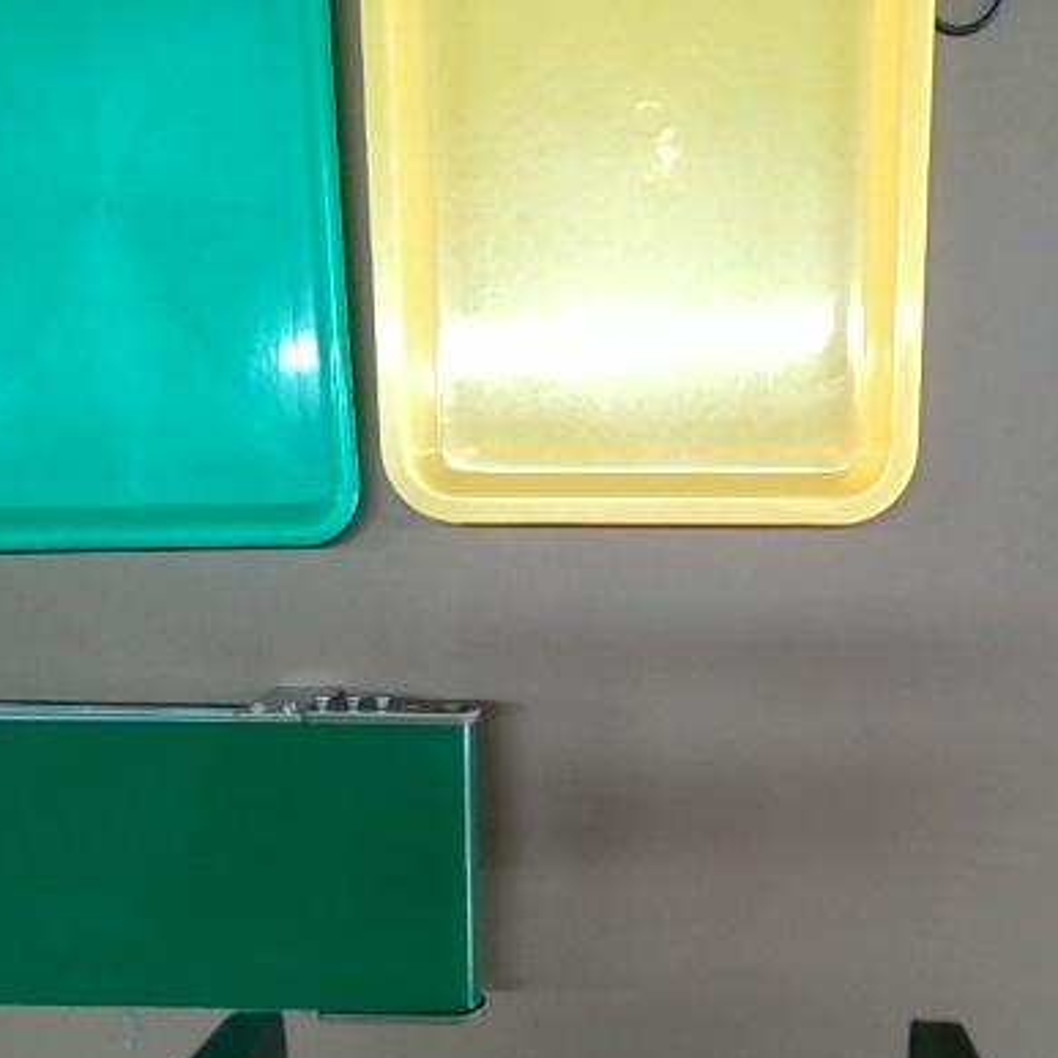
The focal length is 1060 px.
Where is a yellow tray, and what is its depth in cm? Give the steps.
Pixel: (649, 206)
Edge pixels: (375, 262), (922, 262)
Size in pixels = 922 - 375 = 547 px
True size: about 26.3 cm
Distance = focal length * true size / size in pixels = 1060 * 26.3 / 547 = 51.0 cm
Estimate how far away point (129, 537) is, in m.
0.53
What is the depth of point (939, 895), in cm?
59.1
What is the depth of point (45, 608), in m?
0.56
